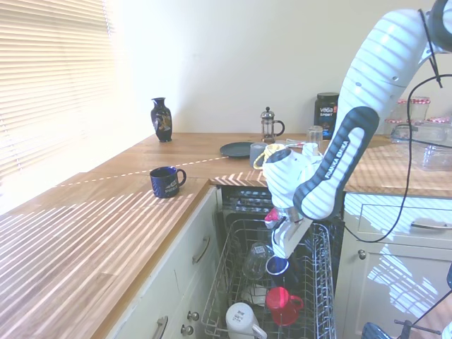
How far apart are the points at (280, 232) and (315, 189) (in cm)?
18.4
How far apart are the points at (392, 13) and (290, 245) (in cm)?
53.6
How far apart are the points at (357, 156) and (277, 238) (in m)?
0.290
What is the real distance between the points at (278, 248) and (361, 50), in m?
0.480
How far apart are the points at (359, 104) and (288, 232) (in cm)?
35.3
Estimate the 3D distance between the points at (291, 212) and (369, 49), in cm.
39.5
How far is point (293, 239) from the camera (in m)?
0.735
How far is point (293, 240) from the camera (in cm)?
73.5
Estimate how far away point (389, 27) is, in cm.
46.6
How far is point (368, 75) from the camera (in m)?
0.515
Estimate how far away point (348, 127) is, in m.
0.515
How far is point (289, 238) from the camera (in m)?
0.726
